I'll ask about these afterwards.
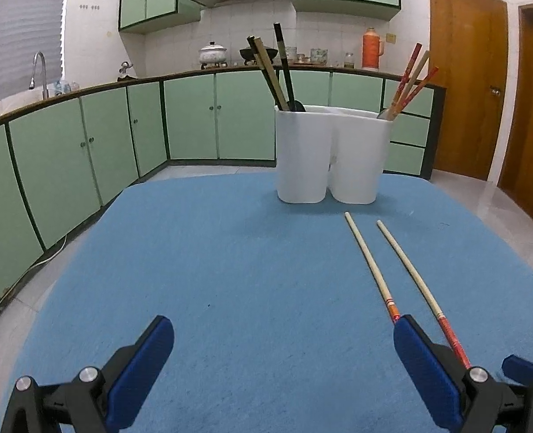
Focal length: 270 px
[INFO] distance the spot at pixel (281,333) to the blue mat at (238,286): 6 cm
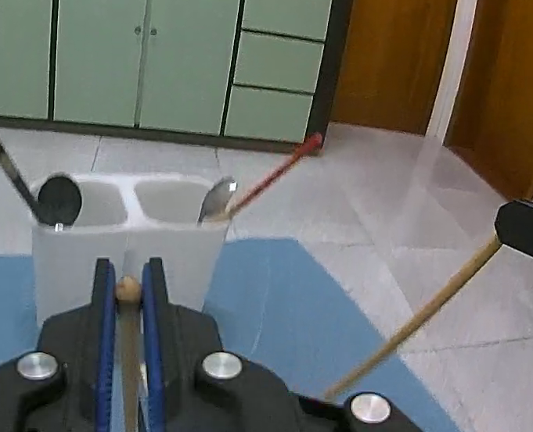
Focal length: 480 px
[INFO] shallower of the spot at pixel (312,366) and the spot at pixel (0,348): the spot at pixel (0,348)
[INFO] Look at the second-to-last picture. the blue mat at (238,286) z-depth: 22 cm
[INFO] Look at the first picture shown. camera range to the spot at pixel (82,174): 125 cm
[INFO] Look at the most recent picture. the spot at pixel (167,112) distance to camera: 193 cm
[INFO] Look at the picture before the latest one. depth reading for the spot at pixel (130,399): 6 cm
